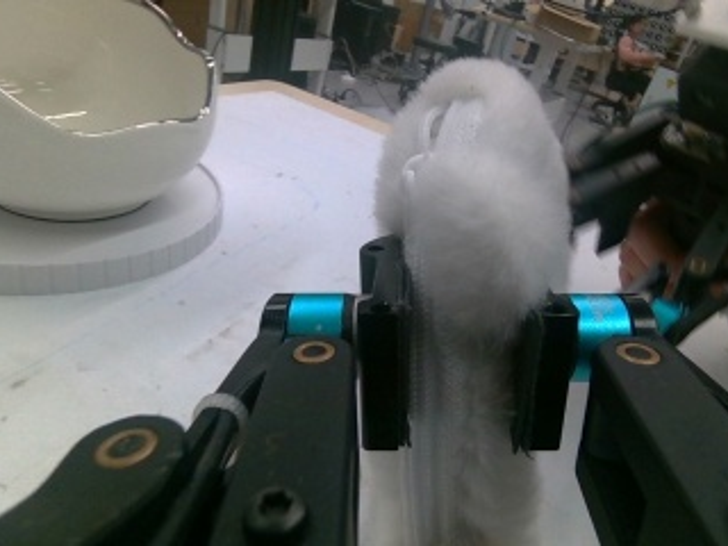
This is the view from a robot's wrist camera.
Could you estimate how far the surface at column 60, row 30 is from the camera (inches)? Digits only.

10.6

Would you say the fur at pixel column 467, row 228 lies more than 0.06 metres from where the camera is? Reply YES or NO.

YES

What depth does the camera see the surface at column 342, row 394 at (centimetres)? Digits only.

6.5

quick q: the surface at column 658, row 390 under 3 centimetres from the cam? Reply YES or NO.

NO

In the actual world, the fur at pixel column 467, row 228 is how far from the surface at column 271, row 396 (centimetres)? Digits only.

4.4

